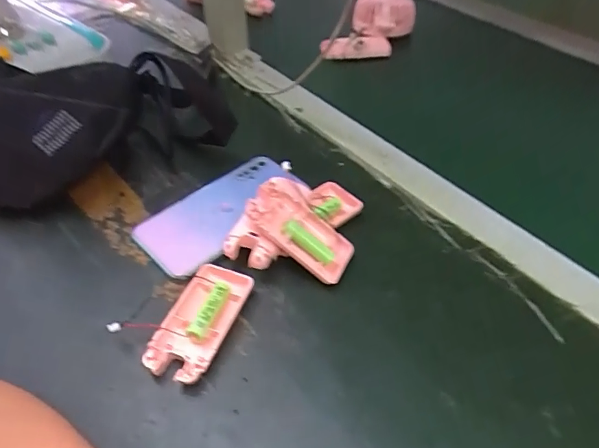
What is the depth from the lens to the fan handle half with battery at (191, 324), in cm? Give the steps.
Edge pixels: (220, 266), (159, 376)
Physical size across the view: about 9.5 cm
Apparent size = sqrt((220 - 159)^2 + (376 - 266)^2) = 126 px
Focal length: about 450 px
Depth = focal length * physical size / apparent size = 450 * 9.5 / 126 = 33.9 cm
